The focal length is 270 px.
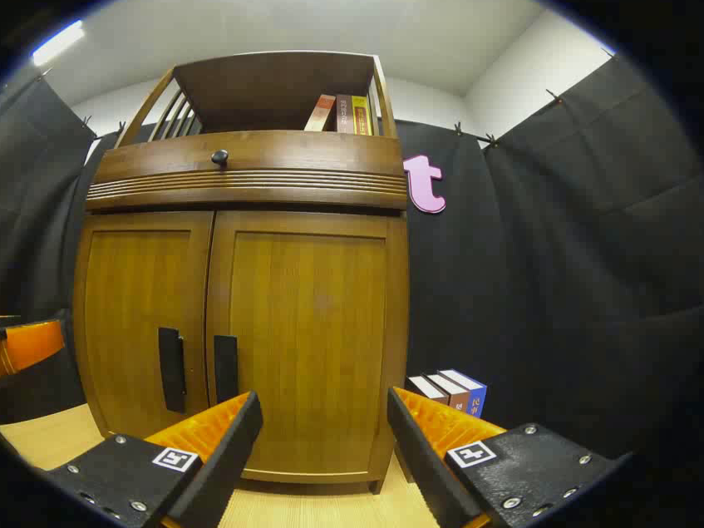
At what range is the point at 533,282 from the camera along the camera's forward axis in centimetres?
96.0

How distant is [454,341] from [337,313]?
0.76 meters

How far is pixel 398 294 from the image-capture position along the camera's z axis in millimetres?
368

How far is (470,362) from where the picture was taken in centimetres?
92.5

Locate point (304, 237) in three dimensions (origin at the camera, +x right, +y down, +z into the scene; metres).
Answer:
(-0.066, -0.043, 0.369)

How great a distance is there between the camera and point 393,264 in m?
0.38

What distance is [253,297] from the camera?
34.4cm

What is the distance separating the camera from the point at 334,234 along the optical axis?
1.224 feet

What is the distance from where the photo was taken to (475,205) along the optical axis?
3.486 feet

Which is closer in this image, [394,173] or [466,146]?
[394,173]

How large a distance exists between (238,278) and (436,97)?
240.7 cm

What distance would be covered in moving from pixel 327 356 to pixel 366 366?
0.06 metres

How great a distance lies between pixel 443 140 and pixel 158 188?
123.5 centimetres

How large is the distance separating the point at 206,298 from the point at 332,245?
7.86 inches

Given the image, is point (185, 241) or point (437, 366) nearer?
point (185, 241)

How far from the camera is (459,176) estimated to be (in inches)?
42.76

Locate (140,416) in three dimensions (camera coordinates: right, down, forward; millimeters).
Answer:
(-351, 304, 274)

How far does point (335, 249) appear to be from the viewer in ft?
1.22

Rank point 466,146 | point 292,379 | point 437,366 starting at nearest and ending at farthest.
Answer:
point 292,379
point 437,366
point 466,146

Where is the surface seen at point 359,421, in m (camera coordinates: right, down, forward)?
(0.020, 0.263, 0.333)

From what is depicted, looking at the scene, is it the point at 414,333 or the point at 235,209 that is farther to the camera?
the point at 414,333

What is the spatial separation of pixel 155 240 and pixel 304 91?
0.69 metres

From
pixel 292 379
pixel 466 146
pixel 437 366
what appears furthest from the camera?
pixel 466 146
